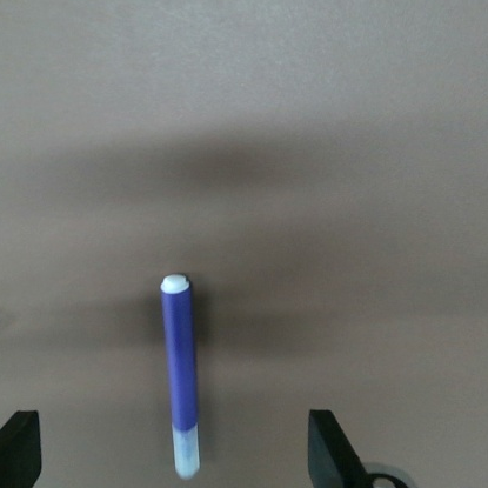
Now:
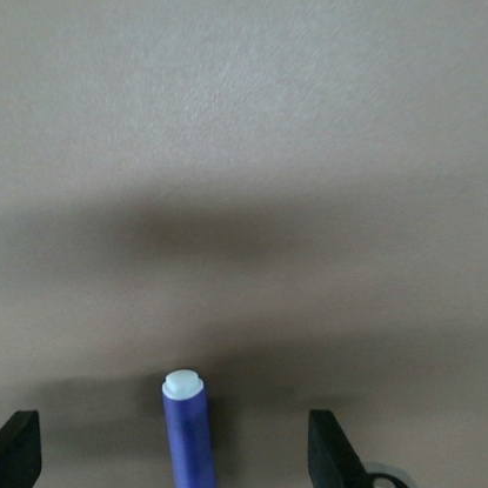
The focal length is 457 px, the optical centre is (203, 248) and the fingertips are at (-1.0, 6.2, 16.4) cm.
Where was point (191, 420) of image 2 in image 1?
[179, 309]
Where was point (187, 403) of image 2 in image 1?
[177, 296]
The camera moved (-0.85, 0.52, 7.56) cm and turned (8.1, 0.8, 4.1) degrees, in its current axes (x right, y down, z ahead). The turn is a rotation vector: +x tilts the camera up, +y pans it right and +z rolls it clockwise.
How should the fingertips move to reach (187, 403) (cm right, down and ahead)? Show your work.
In image 1: (177, 296)
Lens distortion: small
Without the rotation = (177, 296) rotated by (-8.1, -0.8, -4.1) degrees = (176, 365)
Shift in y = 365 - 403 = -38 px
Pixels from centre = 365 - 248 = 117 px
Depth = (focal length * move down - pixels from centre * move ahead) / shift = (457 * 0.52 - 117 * 7.56) / (-38) = (237.64 - 884.52) / (-38) = -646.88 / (-38) = 17.0 cm
Right of the camera = (x - centre x) * depth / focal length = (187 - 203) * 17.0 / 457 = -0.6 cm
Down from the camera = (y - centre y) * depth / focal length = (403 - 248) * 17.0 / 457 = 5.8 cm
From the fingertips = (right, down, depth) - fingertips = (-0.6, 5.8, 17.0) - (-1.0, 6.2, 16.4) = (0.4, -0.4, 0.6) cm
If I closed now, would that point be between the fingertips? maybe
